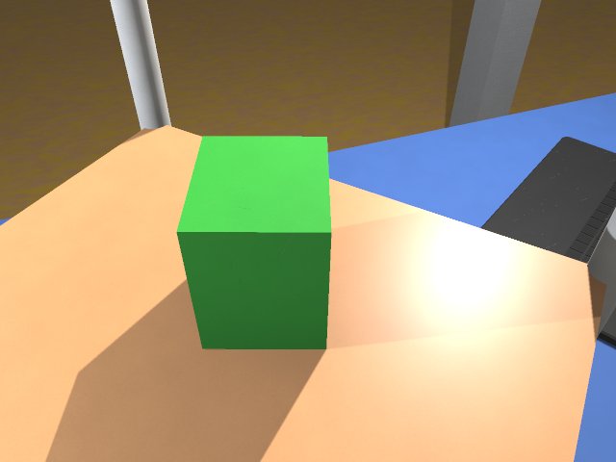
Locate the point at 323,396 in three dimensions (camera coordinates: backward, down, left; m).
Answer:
(-0.196, 0.061, -0.006)

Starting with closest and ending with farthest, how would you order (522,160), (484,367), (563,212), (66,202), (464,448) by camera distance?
(464,448) < (484,367) < (66,202) < (563,212) < (522,160)

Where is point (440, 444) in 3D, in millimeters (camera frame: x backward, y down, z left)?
(-183, 73, -45)

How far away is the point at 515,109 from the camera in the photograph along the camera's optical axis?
2206 mm

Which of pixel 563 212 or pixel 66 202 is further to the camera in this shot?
pixel 563 212

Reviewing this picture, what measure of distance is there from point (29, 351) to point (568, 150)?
0.81 metres

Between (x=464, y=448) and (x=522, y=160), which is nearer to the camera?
(x=464, y=448)

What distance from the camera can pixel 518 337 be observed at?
8.50 inches

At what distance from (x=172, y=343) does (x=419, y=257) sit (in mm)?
116

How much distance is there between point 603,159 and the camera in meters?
0.80

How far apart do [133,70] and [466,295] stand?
220 mm

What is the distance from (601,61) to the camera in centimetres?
254.4

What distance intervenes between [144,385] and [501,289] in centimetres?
15.4

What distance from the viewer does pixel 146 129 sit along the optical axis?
1.088 feet

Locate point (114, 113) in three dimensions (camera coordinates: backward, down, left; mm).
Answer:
(-2176, -480, 790)

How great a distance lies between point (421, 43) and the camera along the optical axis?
268.6 cm

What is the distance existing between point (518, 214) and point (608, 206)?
0.417 ft

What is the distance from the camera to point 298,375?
0.20m

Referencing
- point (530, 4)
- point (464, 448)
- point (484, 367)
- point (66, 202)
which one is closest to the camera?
point (464, 448)

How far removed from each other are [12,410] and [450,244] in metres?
0.20

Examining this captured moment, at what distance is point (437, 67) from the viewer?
2487 millimetres

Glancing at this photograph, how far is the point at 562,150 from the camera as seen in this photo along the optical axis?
815mm
